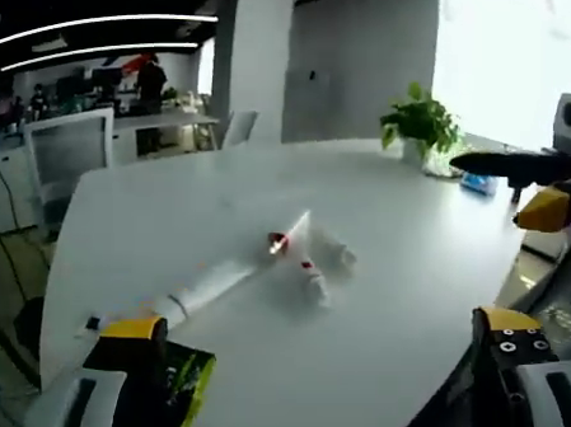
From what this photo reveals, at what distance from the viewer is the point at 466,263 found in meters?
0.432

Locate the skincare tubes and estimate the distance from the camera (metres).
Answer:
(316,286), 0.364 metres

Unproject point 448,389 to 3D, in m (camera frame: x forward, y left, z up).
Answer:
(0.214, -0.171, -0.205)

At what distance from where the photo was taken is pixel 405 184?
862 millimetres

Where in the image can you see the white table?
(419,268)

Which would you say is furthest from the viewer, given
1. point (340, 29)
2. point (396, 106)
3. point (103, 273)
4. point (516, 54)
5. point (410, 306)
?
point (340, 29)

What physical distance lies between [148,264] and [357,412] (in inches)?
14.98

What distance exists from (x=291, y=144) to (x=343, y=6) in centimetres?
263.1

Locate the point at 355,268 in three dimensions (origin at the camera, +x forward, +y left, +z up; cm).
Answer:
(43.6, -11.5, -9.4)

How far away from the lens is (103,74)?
3.379 metres

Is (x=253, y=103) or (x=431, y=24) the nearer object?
(x=431, y=24)

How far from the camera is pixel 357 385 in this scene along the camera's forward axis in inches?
9.45

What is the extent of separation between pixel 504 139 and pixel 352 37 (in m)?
2.087

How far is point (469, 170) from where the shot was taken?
0.227 m

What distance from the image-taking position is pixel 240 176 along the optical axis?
868 millimetres

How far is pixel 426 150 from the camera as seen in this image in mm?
1015

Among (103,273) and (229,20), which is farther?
(229,20)

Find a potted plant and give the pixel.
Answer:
(421, 126)

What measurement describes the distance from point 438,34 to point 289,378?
2.905 metres

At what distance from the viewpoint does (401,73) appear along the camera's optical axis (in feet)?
7.662
